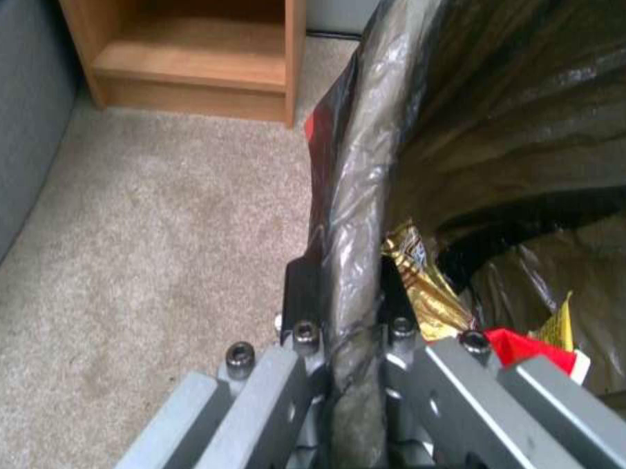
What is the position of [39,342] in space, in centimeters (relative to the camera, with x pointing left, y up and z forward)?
(34.2, -10.2, 40.6)

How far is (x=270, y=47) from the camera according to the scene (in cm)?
68.4

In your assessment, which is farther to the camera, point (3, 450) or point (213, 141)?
point (213, 141)

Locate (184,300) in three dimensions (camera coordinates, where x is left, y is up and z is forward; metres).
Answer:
(0.176, -0.068, 0.452)

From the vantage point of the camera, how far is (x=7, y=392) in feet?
1.229

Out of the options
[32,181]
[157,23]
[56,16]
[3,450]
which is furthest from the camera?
[157,23]

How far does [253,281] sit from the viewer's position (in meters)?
0.477

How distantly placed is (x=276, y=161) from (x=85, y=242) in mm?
314

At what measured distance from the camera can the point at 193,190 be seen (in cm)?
55.5

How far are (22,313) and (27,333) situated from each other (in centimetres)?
2.6

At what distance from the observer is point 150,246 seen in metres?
0.493

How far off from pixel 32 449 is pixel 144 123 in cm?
44.0

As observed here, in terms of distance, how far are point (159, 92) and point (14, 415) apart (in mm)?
453

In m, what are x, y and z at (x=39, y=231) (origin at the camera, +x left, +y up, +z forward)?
(0.412, 0.003, 0.490)

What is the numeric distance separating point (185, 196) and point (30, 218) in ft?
0.758

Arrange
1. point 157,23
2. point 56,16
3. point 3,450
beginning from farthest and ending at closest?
point 157,23 > point 56,16 > point 3,450

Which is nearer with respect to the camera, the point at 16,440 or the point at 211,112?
the point at 16,440

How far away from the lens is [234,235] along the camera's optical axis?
1.693 ft

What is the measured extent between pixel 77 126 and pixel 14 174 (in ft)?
0.530

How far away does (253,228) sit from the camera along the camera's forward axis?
52.5cm

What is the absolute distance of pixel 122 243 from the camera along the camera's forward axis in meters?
0.492

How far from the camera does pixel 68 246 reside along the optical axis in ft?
1.577

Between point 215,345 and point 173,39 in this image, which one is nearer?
point 215,345
